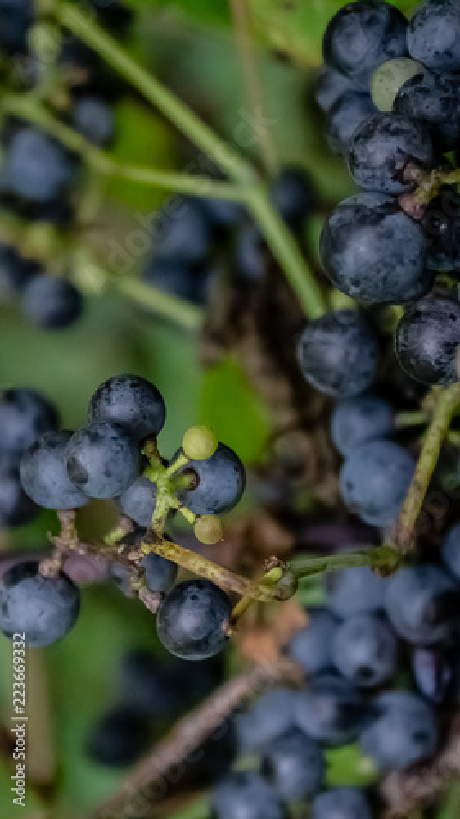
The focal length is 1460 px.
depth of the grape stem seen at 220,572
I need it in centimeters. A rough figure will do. 18cm.
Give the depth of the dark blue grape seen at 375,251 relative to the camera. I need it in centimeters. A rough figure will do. 18cm.
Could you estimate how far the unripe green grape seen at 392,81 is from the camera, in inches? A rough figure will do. 8in.
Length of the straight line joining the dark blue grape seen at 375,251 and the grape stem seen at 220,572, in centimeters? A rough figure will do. 4cm.
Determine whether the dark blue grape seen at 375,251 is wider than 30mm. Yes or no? No.
